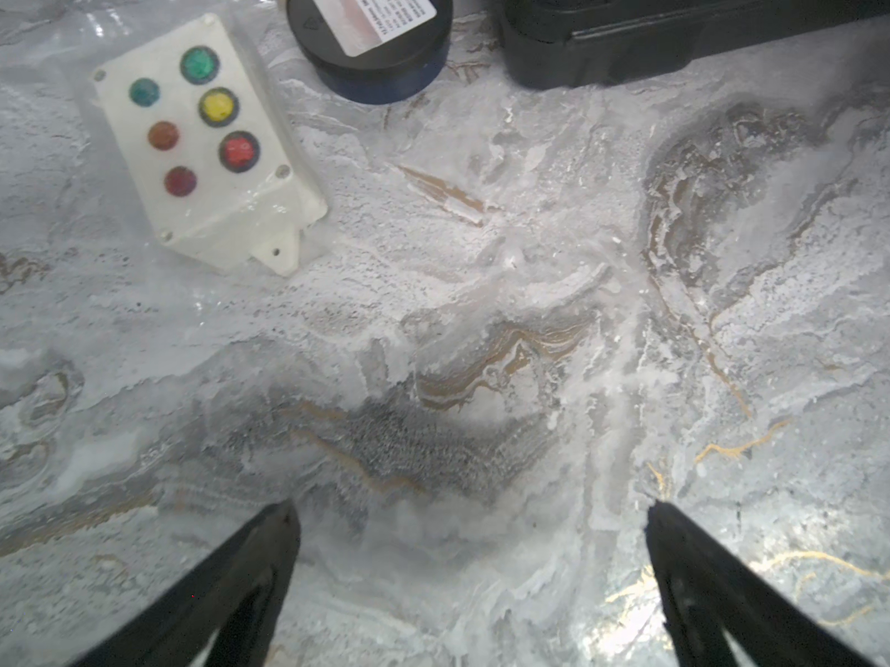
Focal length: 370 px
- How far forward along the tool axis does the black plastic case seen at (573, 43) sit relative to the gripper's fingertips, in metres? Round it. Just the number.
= 0.12
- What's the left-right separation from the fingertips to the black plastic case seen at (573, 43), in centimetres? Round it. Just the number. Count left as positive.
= -4
